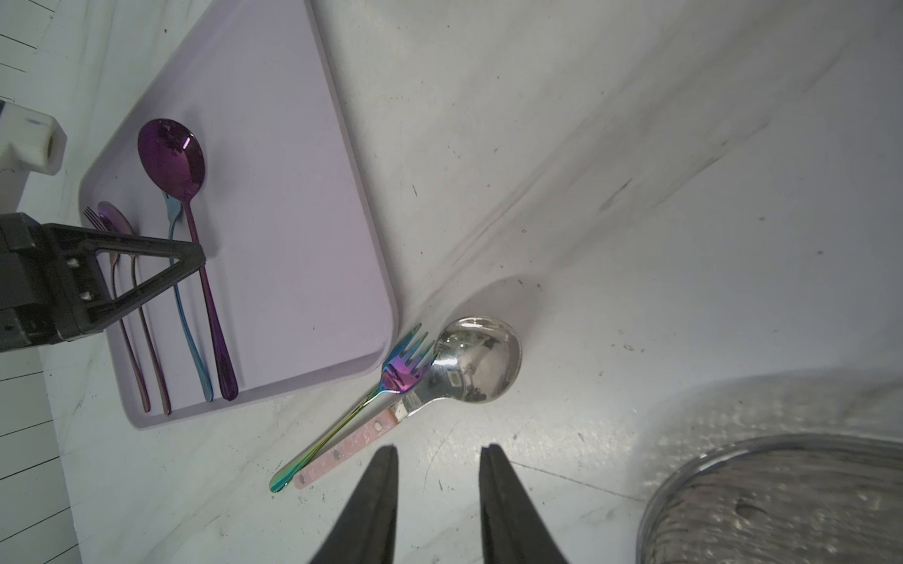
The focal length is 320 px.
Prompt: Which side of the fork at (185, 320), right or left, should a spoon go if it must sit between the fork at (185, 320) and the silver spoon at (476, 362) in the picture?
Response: right

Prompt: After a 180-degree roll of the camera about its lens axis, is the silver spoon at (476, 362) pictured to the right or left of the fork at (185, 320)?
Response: left

